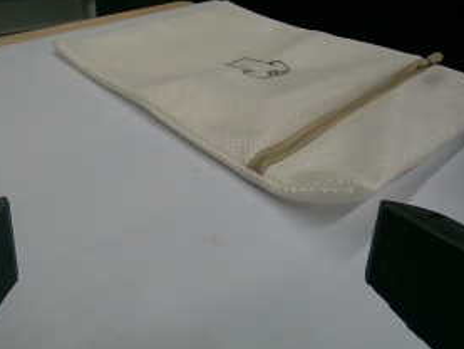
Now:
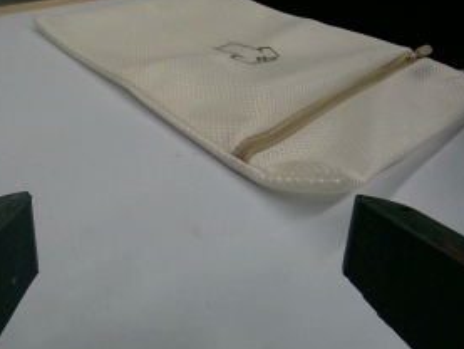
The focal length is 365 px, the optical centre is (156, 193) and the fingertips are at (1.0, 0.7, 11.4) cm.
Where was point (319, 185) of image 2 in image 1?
[332, 194]
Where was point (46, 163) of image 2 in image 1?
[66, 180]
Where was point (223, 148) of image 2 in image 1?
[238, 161]
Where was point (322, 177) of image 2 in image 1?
[335, 186]
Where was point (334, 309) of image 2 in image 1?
[353, 315]
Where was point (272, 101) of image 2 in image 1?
[284, 114]
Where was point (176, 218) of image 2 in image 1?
[194, 230]
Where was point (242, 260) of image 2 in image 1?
[260, 269]
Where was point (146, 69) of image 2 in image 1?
[162, 88]
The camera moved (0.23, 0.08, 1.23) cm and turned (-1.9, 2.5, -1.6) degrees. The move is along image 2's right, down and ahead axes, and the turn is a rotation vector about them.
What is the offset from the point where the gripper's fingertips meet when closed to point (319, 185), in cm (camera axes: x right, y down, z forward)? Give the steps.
Same point in image 1: (332, 194)
Lens distortion: small
Corrected for the turn = (332, 194) rotated by (1.9, -2.5, 1.6) degrees = (313, 187)
Parallax in x = 313 - 319 = -6 px, too small to triangulate
Estimated depth ≈ 23.0 cm
Right of the camera = (x - centre x) * depth / focal length = (319 - 156) * 23.0 / 365 = 10.3 cm
Down from the camera = (y - centre y) * depth / focal length = (185 - 193) * 23.0 / 365 = -0.5 cm
Offset = (right, down, depth) - fingertips = (10.3, -0.5, 23.0) - (1.0, 0.7, 11.4) = (9.3, -1.2, 11.6) cm
Between the fingers? no
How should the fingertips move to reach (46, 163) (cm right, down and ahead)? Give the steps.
Same point in image 1: (66, 180)
Lens distortion: small
Corrected for the turn = (66, 180) rotated by (1.9, -2.5, 1.6) degrees = (49, 165)
Parallax in x = 49 - 46 = 3 px, too small to triangulate
Estimated depth ≈ 24.8 cm
Right of the camera = (x - centre x) * depth / focal length = (46 - 156) * 24.8 / 365 = -7.5 cm
Down from the camera = (y - centre y) * depth / focal length = (163 - 193) * 24.8 / 365 = -2.0 cm
Offset = (right, down, depth) - fingertips = (-7.5, -2.0, 24.8) - (1.0, 0.7, 11.4) = (-8.5, -2.7, 13.4) cm
Between the fingers? no
